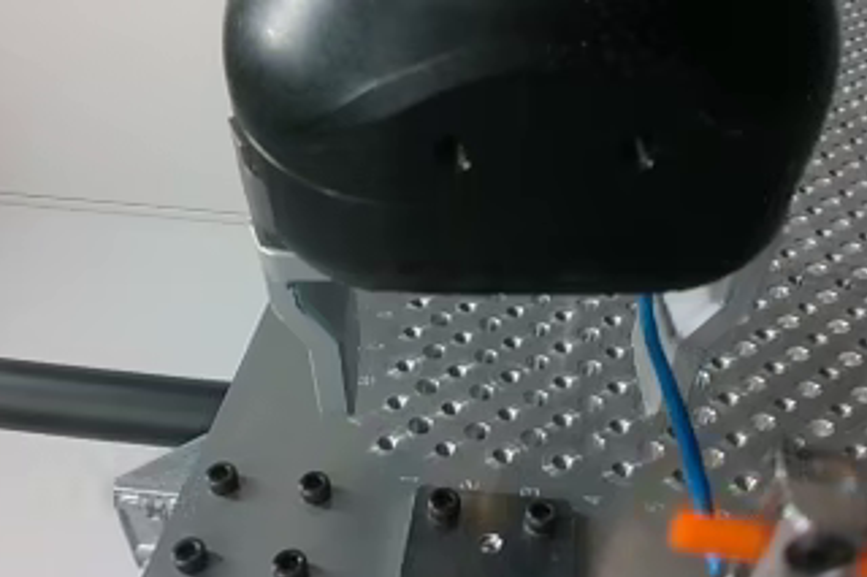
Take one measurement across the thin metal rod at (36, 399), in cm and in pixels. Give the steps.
Physical size ≈ 2.7 cm
Opposite edges: (34, 430), (40, 365)
Size in pixels = √((40 - 34)² + (430 - 365)²) = 65 px
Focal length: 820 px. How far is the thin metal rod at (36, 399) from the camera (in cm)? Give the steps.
Depth = focal length × physical size / size in pixels = 820 × 2.7 / 65 = 34.1 cm
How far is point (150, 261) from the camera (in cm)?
149.1
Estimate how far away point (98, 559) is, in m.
1.061
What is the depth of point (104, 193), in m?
1.577
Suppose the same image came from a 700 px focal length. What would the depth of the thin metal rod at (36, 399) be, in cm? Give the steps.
Depth = focal length × physical size / size in pixels = 700 × 2.7 / 65 = 29.1 cm
